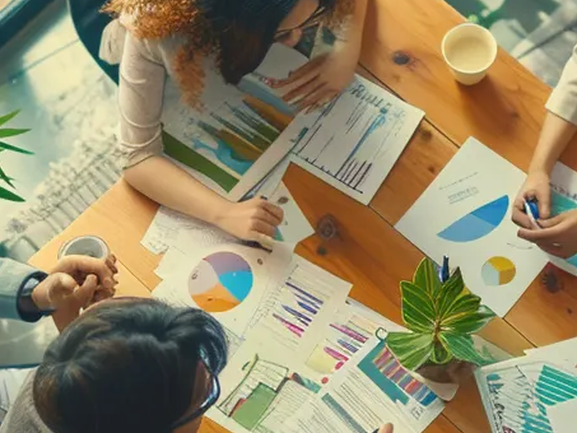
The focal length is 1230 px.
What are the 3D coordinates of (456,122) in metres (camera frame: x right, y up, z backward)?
(0.30, 0.17, -2.18)

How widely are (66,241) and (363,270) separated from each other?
52 centimetres

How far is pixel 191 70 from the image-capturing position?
2133mm

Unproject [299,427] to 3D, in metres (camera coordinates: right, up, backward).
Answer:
(0.02, -0.34, -1.96)

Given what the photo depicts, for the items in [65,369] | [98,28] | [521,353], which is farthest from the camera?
[98,28]

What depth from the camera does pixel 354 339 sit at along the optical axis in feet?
6.61

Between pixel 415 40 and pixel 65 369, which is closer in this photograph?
pixel 65 369

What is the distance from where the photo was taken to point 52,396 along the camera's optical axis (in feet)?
5.44

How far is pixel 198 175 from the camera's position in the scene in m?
2.19

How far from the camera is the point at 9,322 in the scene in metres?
2.75

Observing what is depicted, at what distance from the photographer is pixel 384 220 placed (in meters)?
2.09

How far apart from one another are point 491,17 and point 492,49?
122cm

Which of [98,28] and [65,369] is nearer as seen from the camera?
[65,369]

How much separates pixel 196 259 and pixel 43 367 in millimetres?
477

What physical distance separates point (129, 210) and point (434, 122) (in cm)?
56

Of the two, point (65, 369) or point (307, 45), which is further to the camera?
point (307, 45)

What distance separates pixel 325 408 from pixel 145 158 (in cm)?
55

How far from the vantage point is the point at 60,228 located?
3.21 m

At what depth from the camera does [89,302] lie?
208 centimetres

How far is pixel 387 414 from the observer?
6.39 feet

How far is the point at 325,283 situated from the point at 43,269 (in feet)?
1.62

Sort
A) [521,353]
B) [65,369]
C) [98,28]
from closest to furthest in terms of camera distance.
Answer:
[65,369], [521,353], [98,28]

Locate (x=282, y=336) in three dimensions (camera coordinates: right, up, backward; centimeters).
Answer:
(-1, -20, -203)
